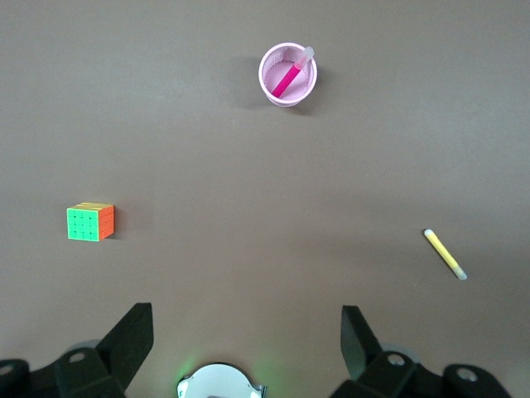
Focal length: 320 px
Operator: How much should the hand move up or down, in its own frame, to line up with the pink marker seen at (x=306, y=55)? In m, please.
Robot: It's 0.253 m up.
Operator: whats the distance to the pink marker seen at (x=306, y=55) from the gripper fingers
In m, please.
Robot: The gap is 0.428 m.
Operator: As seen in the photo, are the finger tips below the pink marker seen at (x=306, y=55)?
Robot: Yes.
